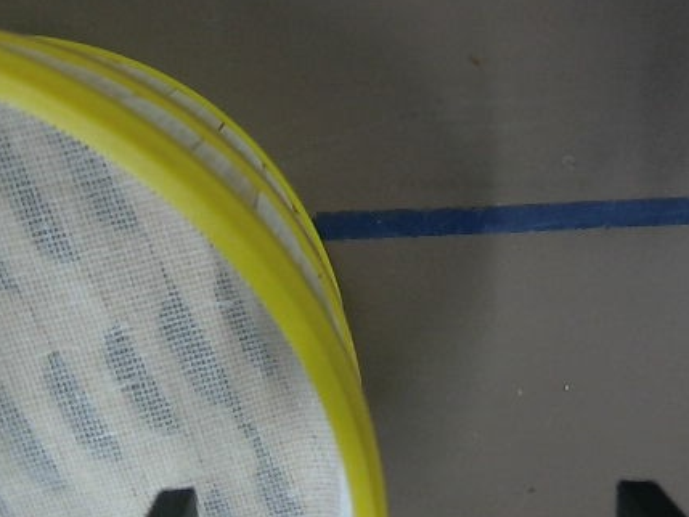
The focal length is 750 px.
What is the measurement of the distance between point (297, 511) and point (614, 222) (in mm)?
156

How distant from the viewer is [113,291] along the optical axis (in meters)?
0.17

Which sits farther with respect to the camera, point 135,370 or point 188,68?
point 188,68

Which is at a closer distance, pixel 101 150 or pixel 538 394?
pixel 101 150

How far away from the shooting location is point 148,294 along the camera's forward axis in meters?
0.17

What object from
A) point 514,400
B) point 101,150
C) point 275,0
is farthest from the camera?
point 514,400

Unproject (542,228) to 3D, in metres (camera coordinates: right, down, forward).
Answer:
(0.071, -0.011, 0.269)

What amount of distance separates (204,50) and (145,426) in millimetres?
125

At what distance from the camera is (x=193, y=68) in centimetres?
24.5

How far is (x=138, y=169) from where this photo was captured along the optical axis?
5.19 inches

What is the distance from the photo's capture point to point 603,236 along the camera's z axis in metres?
0.27

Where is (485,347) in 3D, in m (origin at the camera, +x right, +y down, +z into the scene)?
(0.053, 0.033, 0.279)

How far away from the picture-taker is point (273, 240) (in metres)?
0.15

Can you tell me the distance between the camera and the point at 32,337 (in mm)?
177

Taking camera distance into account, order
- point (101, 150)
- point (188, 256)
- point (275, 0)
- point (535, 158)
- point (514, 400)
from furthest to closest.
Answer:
point (514, 400) > point (535, 158) > point (275, 0) > point (188, 256) > point (101, 150)

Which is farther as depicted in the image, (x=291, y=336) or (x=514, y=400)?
(x=514, y=400)

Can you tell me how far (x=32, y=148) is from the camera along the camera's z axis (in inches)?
6.45

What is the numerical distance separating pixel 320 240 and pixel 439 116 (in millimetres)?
59

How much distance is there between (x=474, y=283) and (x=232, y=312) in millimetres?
121

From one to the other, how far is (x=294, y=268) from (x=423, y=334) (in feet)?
0.45

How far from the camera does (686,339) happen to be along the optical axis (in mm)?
285

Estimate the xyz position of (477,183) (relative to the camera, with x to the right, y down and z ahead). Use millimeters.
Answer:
(47, -26, 263)

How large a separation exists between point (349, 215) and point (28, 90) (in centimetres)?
14.7
